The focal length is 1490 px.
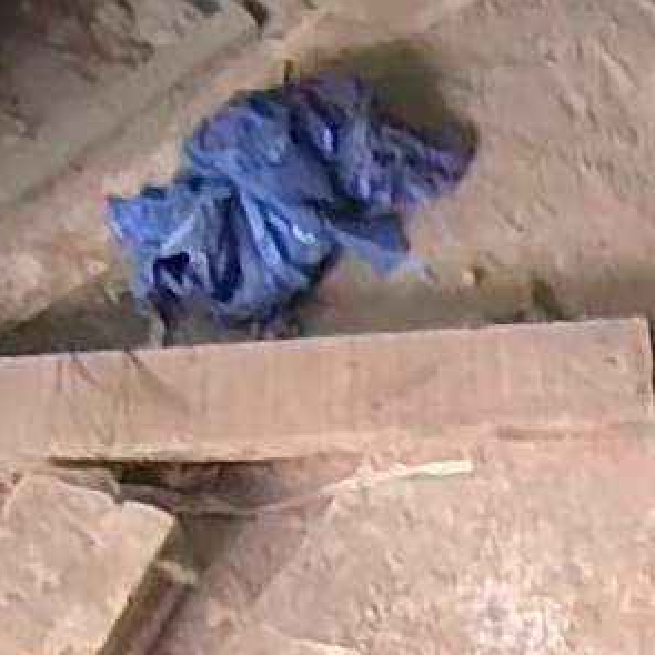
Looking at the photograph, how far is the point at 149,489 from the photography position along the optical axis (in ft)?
5.262

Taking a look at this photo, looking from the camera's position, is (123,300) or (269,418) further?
(123,300)

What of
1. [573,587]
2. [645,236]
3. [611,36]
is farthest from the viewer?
[611,36]

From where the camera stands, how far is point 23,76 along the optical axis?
2.005 meters

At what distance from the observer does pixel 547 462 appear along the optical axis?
150.4 centimetres

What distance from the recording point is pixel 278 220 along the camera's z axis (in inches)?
66.51

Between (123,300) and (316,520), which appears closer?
(316,520)

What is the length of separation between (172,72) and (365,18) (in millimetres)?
265

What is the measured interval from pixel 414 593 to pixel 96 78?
87.2 centimetres

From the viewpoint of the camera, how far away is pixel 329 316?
1.709 metres

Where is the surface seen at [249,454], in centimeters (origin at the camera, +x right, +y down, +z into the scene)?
(-8.0, 13.1, 155.1)

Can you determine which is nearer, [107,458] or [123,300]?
[107,458]

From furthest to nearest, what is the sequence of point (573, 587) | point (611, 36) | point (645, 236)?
point (611, 36), point (645, 236), point (573, 587)

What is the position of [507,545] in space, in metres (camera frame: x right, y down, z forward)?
(0.178, 0.215, 1.467)

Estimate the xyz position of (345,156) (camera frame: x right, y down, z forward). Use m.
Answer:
(0.021, -0.197, 1.718)

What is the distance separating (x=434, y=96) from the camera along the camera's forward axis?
1829mm

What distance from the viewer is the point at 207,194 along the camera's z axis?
1.702 metres

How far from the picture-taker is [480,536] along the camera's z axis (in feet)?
4.844

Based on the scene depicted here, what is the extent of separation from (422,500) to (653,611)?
25.7 cm

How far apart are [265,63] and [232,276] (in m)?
0.380

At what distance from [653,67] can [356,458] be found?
0.629 m

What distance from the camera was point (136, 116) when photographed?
1.924m

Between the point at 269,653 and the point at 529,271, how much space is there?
0.516m
